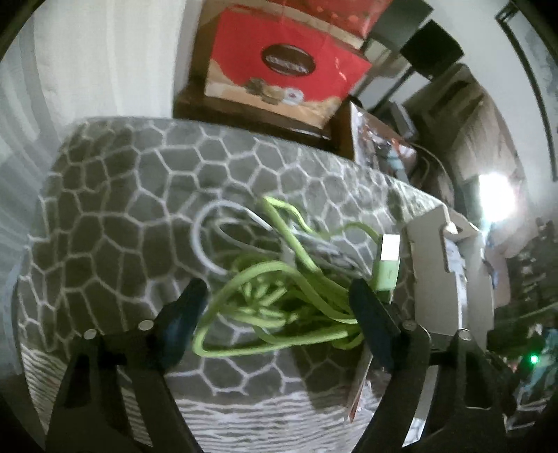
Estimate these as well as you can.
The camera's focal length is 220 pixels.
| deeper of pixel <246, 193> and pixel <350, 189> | pixel <350, 189> |
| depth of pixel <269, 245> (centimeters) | 17.2 |
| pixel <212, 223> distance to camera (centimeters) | 16.2 |
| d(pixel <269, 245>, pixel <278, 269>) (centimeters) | 4.0 |
